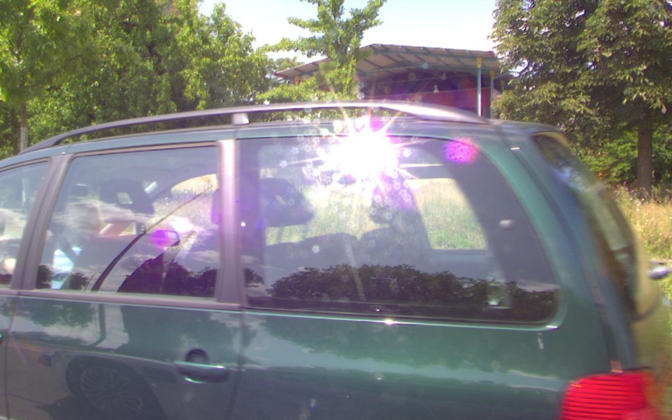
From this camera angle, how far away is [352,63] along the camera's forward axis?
15800 millimetres

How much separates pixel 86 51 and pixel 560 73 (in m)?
11.2

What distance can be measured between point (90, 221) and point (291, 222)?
1.21 m

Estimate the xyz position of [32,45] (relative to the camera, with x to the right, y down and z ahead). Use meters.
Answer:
(-3.94, -2.05, 7.22)

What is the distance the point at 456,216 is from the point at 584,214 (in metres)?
0.30

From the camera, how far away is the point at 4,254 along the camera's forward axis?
2.77 metres

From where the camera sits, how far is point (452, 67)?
155ft

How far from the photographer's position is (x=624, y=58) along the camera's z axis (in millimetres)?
13039

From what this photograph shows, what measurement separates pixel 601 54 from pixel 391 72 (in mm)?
36638

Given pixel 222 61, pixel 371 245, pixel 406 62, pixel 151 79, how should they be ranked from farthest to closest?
pixel 406 62 > pixel 151 79 > pixel 222 61 > pixel 371 245

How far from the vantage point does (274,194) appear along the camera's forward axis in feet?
6.22

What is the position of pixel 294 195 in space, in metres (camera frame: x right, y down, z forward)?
(-0.15, -0.05, 2.00)

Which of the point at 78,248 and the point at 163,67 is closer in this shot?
the point at 78,248

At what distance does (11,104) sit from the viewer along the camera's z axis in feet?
23.9

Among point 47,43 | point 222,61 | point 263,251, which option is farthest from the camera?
point 222,61

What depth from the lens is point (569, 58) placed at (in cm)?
1471

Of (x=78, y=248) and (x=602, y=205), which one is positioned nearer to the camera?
(x=602, y=205)

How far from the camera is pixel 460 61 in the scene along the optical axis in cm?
4458

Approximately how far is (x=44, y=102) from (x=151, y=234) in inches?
274

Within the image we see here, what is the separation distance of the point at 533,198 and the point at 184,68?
819 inches

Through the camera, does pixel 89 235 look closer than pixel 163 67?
Yes

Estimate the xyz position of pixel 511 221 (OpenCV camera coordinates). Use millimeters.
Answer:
(438, 28, 1545)

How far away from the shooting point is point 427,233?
3107 millimetres
